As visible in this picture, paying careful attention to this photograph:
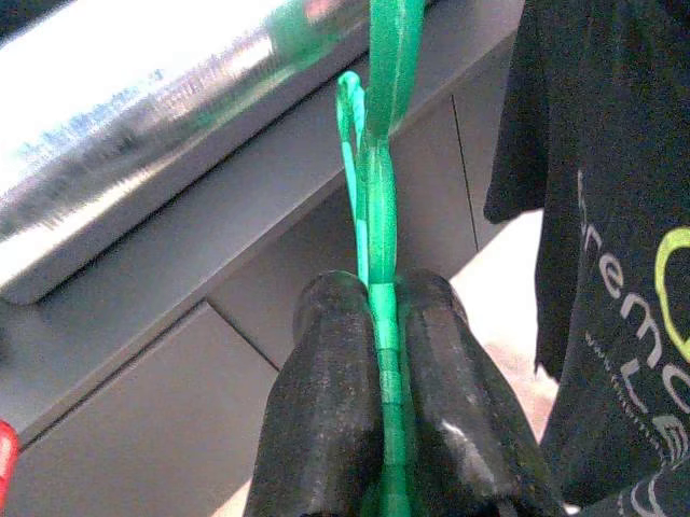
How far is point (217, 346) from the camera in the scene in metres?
0.468

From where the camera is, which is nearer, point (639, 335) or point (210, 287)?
point (639, 335)

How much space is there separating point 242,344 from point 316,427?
0.457 metres

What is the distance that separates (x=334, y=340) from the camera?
67 millimetres

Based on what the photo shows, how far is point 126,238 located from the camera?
525 mm

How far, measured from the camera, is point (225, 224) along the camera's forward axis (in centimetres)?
47.4

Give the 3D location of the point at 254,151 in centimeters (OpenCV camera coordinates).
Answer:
(-11.9, -13.4, 54.8)

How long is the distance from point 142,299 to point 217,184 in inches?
6.49

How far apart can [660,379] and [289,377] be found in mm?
299

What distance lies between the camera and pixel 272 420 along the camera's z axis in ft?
0.201

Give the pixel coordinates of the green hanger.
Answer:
(373,215)

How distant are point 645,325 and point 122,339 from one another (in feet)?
1.410

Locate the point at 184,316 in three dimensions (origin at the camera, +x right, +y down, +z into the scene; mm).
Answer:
(-165, 58, 436)

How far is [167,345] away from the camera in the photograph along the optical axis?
0.430 m

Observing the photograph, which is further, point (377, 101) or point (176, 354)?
point (176, 354)

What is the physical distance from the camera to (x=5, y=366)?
45.1 centimetres

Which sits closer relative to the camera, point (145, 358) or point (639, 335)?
point (639, 335)

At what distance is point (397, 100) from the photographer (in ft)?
0.241
